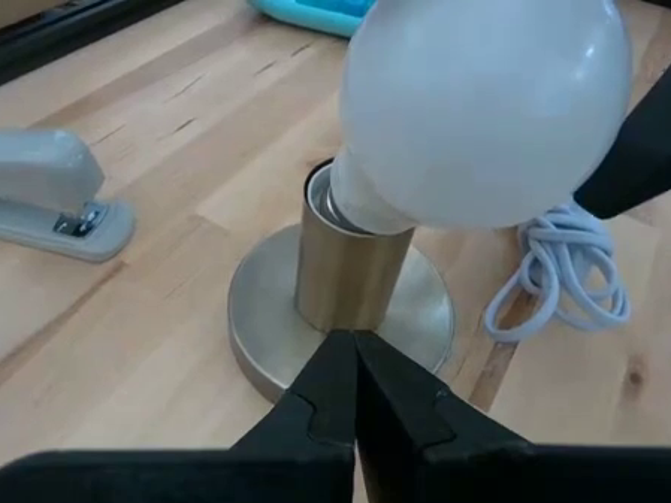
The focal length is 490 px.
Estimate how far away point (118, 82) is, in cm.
33.3
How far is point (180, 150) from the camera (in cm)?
29.1
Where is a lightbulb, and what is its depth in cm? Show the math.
Location: (483, 94)
Edge pixels: (341, 116), (623, 116)
Size in pixels = 623 - 341 = 282 px
True size ≈ 6.3 cm
Depth = focal length * true size / size in pixels = 490 * 6.3 / 282 = 10.9 cm
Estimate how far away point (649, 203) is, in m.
0.286
